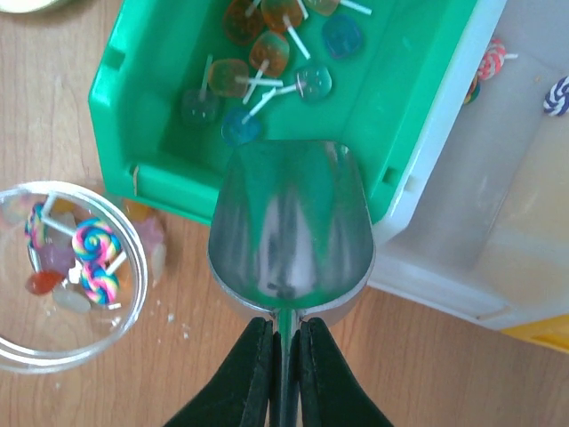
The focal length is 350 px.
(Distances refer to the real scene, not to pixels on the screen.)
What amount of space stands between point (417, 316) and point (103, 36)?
0.262 metres

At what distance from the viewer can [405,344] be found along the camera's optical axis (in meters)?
0.245

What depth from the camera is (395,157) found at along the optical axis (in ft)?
0.460

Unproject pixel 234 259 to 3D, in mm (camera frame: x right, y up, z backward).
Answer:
(-16, -14, -107)

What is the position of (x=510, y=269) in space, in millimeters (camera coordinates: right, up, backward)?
(139, -34, -212)

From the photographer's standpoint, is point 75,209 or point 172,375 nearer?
point 75,209

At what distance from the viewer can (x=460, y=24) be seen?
0.135 m

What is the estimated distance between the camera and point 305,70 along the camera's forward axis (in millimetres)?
201

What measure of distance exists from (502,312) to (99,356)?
0.812 ft

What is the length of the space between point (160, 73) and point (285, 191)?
82 mm

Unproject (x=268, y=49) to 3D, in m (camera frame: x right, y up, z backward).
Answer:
(-0.009, 0.091, -0.194)

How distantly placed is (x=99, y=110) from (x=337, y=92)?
5.24 inches

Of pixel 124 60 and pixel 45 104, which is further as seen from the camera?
pixel 45 104

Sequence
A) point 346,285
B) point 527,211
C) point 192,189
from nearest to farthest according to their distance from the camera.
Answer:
point 346,285, point 192,189, point 527,211

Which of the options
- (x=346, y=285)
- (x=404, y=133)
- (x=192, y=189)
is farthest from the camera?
(x=192, y=189)

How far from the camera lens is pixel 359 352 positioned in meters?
0.241

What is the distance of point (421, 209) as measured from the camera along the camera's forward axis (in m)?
0.229

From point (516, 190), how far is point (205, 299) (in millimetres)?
214

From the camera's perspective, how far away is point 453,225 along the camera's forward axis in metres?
0.234

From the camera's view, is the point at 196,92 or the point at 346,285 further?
the point at 196,92

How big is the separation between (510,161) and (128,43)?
23.5cm

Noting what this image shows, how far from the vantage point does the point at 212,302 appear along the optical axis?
22.2 centimetres

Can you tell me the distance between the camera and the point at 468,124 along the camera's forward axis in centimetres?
22.3
